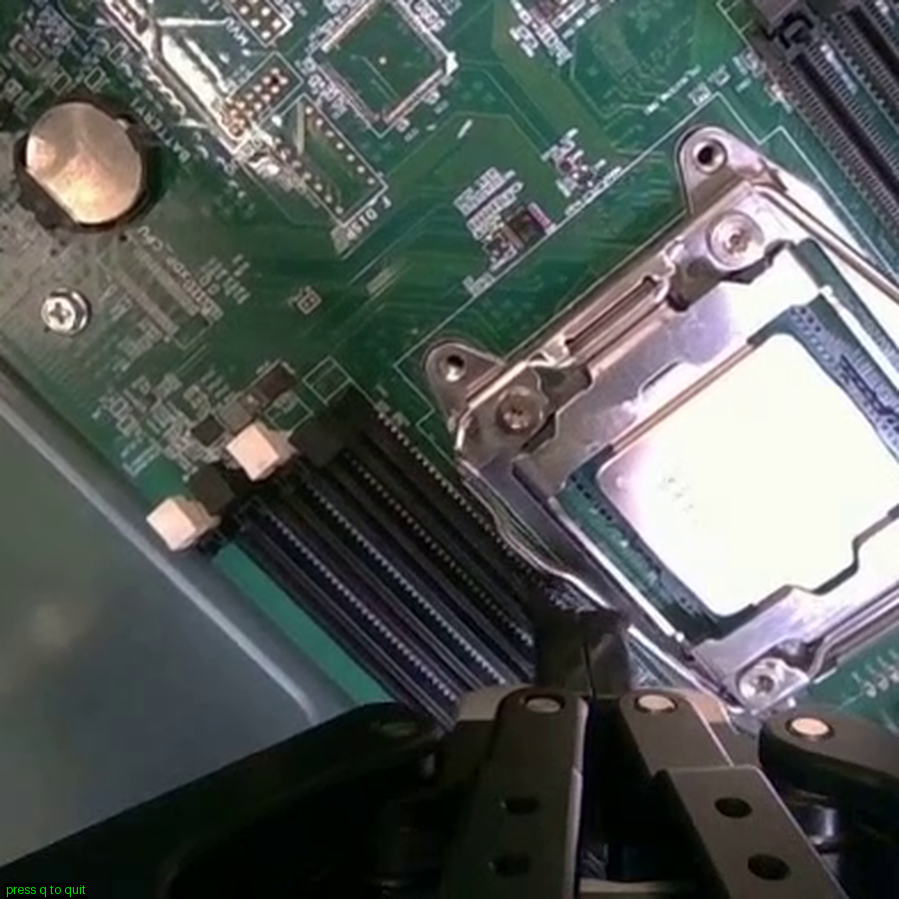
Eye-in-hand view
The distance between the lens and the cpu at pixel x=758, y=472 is 15.4 centimeters.
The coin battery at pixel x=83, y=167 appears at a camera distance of 14.8 centimeters.
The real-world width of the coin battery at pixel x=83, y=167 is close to 2.0 centimeters.
